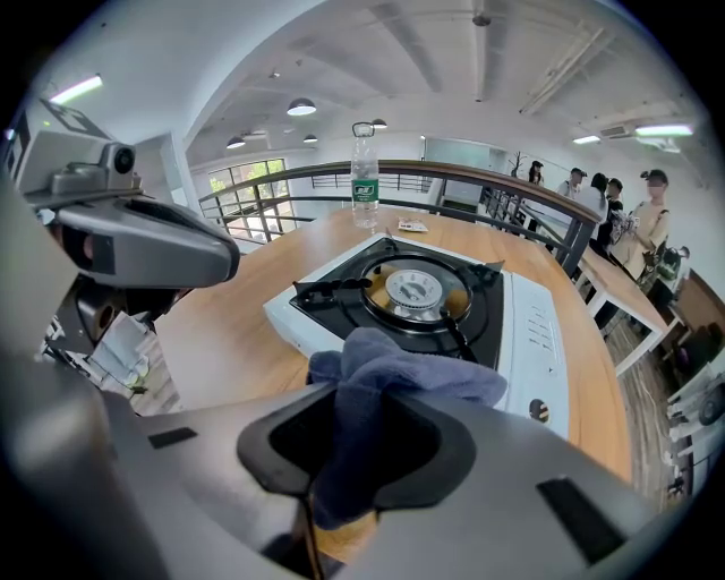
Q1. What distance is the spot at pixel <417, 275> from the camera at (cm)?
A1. Close to 21.3cm.

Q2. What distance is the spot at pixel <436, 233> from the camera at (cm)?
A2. Close to 52.9cm.

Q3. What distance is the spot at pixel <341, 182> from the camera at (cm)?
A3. Close to 558.2cm.

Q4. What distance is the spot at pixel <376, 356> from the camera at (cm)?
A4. Close to 9.8cm.

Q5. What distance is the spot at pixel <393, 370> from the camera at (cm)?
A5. Close to 8.8cm.

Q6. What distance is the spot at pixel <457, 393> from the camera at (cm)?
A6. Close to 7.7cm.

